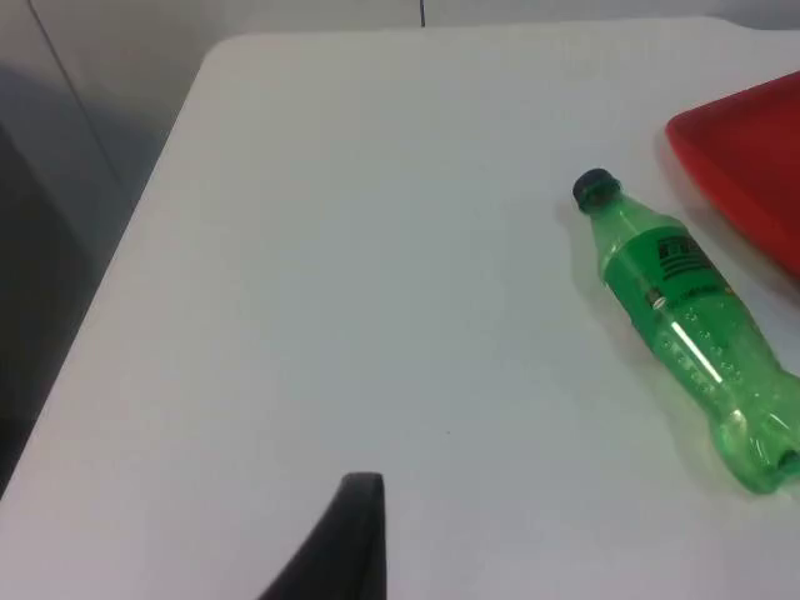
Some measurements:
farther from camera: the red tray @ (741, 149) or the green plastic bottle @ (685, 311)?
Looking at the red tray @ (741, 149) and the green plastic bottle @ (685, 311), the one further back is the red tray.
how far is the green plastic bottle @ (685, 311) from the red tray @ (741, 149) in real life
From the red tray @ (741, 149) to the green plastic bottle @ (685, 311) it is 8.8 inches.
